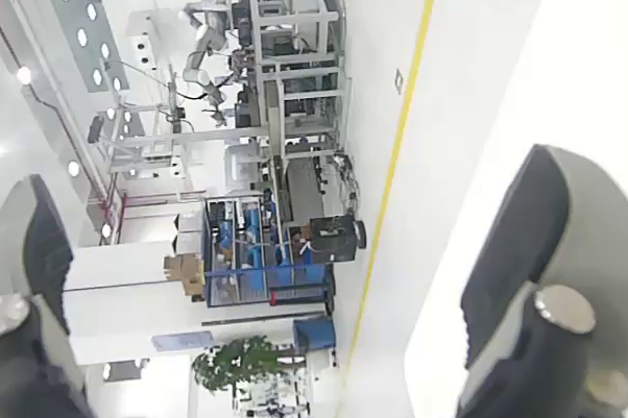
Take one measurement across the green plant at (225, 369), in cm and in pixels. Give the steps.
True size ≈ 104.2 cm
Edges: (197, 383), (274, 346)
Size in the image = √((274 - 197)² + (383 - 346)²) = 85 px
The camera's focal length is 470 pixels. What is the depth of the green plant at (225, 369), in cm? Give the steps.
Depth = focal length × true size / size in the image = 470 × 104.2 / 85 = 576.2 cm
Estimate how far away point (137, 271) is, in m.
6.012
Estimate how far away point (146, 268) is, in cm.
601.9
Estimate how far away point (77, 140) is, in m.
6.622
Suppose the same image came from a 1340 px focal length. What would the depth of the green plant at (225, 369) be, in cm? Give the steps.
Depth = focal length × true size / size in the image = 1340 × 104.2 / 85 = 1642.7 cm
